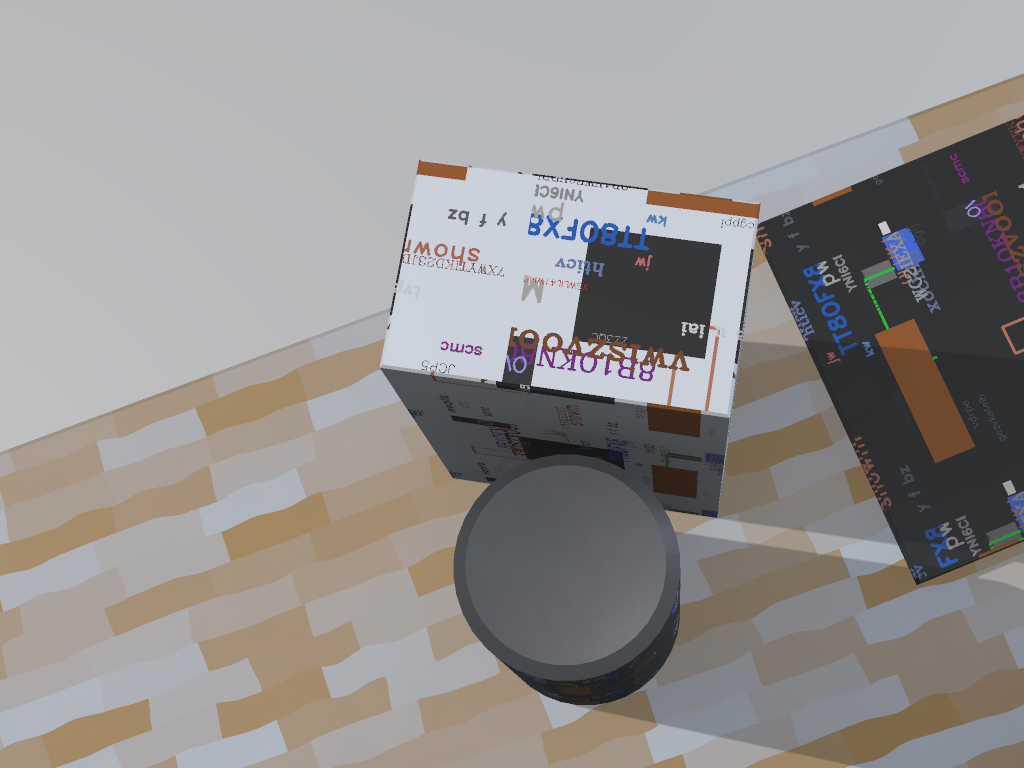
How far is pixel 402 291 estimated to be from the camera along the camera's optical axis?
0.49 metres

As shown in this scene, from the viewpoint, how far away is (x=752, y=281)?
0.66m

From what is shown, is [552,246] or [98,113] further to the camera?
[98,113]

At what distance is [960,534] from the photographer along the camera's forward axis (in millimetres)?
618

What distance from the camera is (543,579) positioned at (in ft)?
1.69

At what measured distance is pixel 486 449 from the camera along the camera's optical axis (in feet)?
1.91

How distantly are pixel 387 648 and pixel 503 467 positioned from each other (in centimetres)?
8.2

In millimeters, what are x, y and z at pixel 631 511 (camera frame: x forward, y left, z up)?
(517, -35, -37)

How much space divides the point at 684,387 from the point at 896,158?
223 millimetres

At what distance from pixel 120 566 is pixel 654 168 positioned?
0.76 m

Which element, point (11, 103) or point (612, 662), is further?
point (11, 103)

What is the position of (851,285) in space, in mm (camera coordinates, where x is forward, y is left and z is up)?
(642, -122, 35)

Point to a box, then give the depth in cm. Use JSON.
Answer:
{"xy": [572, 325], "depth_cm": 48.6}

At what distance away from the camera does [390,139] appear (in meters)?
1.36

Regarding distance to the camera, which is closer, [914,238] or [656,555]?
[656,555]

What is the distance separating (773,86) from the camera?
1.34m

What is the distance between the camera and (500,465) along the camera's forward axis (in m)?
0.61

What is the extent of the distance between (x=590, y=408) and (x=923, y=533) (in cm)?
17.9
